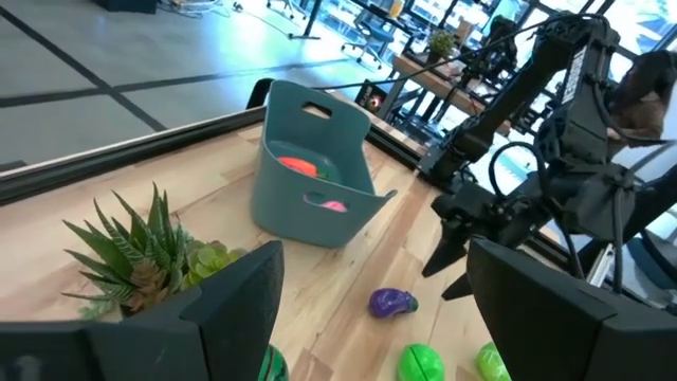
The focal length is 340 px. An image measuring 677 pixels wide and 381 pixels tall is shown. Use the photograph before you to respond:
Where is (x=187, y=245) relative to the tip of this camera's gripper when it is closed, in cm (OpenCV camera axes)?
(-14.5, 2.5, 19.0)

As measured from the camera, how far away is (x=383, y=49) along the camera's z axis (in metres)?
4.407

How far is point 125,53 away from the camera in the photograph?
2.434 meters

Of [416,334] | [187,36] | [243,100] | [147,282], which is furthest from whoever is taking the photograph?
[187,36]

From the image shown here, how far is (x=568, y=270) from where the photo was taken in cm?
77.7

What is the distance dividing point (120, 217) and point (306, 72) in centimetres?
350.7

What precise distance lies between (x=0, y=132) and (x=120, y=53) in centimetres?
120.2

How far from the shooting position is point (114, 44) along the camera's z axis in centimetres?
246.0

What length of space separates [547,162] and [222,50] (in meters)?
3.437

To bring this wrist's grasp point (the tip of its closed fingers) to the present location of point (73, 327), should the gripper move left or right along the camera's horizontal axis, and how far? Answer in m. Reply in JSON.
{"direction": "left", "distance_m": 0.038}

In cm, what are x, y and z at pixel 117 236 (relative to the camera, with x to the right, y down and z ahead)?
(-16.3, 3.1, 24.8)

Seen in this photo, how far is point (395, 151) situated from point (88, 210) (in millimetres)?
635

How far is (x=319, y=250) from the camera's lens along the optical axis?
1.588 ft

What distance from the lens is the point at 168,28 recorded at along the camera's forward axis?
10.283ft

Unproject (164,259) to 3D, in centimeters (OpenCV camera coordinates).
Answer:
(-13.2, 4.9, 25.3)

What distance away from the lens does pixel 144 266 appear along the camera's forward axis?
240 mm

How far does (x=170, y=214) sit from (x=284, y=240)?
0.145m

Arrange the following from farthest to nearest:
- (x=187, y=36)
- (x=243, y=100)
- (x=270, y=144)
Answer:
1. (x=187, y=36)
2. (x=243, y=100)
3. (x=270, y=144)

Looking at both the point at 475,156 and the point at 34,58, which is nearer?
the point at 475,156

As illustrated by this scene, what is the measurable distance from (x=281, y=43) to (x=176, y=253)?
4.429 metres

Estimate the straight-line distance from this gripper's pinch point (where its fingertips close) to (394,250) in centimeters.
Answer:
46.1

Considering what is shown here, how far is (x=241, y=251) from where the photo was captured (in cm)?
32.5

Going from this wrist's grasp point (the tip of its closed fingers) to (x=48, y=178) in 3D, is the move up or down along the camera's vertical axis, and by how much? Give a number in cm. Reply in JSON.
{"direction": "up", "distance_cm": 3.6}

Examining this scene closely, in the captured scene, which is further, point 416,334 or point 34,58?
point 34,58

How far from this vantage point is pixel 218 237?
16.63 inches

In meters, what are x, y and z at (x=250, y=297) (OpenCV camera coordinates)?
(-0.021, 0.024, 0.078)

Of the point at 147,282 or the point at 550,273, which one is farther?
the point at 147,282
